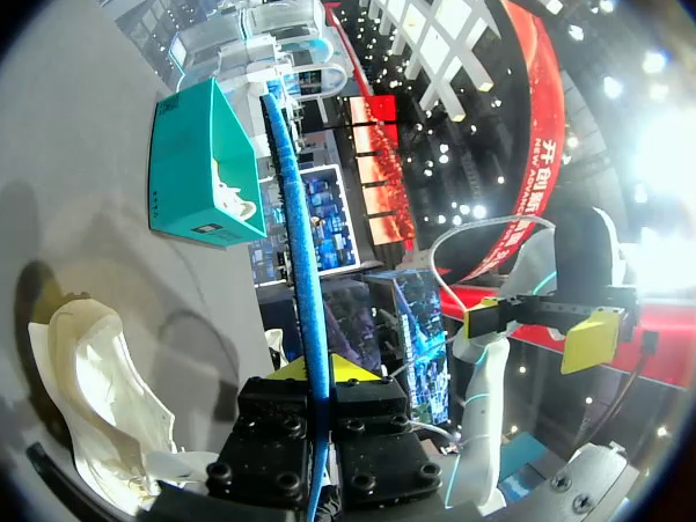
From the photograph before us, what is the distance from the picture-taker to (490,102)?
3.413 meters

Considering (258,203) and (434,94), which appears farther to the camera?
(434,94)

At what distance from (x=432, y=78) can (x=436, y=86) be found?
24.3 cm

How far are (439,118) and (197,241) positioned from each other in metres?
6.178

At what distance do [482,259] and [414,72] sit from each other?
5.044 meters

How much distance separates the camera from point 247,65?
343.6cm

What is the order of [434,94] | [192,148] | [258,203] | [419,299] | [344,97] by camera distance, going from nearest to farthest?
[192,148]
[258,203]
[419,299]
[434,94]
[344,97]

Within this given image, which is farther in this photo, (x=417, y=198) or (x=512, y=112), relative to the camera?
(x=417, y=198)

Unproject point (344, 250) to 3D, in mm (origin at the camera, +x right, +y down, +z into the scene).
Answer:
(-88, -263, 6179)

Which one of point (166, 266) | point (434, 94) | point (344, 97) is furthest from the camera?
point (344, 97)

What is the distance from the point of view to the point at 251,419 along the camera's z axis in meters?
0.065

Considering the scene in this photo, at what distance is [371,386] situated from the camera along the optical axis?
0.257ft

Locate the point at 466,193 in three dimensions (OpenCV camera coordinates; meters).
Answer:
(2.579, -1.463, 4.762)

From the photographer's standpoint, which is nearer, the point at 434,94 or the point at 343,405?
the point at 343,405

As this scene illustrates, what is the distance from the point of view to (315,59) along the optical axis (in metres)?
3.901

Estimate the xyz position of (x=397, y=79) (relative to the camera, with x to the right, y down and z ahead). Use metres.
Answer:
(1.506, -5.214, 5.519)

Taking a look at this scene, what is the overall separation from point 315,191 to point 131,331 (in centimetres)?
630.3

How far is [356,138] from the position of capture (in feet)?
20.519

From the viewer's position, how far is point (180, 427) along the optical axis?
0.837 ft

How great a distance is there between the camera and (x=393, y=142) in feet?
20.739

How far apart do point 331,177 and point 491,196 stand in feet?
13.174

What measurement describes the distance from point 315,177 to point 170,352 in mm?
6403

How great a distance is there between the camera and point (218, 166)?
67.3 cm
